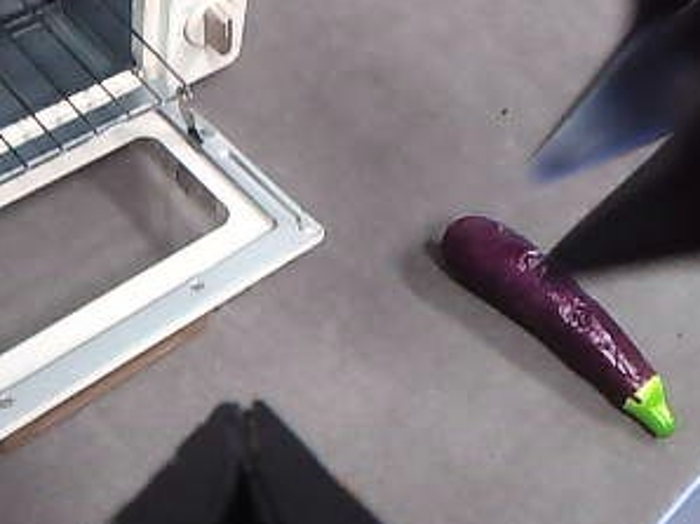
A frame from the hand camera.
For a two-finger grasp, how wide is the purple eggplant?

3.9 centimeters.

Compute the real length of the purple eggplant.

15.8 centimeters.

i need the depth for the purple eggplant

62.9 centimeters.

